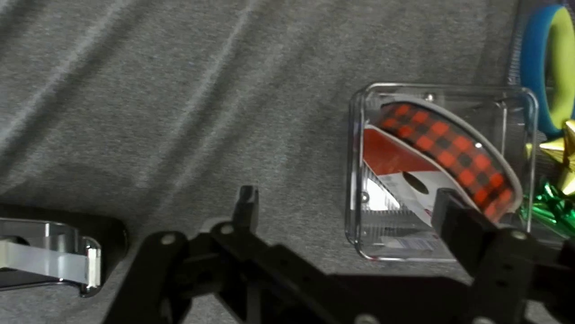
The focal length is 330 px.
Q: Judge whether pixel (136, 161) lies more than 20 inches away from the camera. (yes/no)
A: No.
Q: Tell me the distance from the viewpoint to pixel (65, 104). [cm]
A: Approx. 27.3 centimeters.
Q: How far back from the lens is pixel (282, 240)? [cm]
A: Approx. 28.9 centimeters.
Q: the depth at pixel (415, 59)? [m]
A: Approx. 0.284 meters.
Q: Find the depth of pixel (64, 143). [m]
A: Approx. 0.275 meters.
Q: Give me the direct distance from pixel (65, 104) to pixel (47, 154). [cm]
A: Approx. 4.4 centimeters.
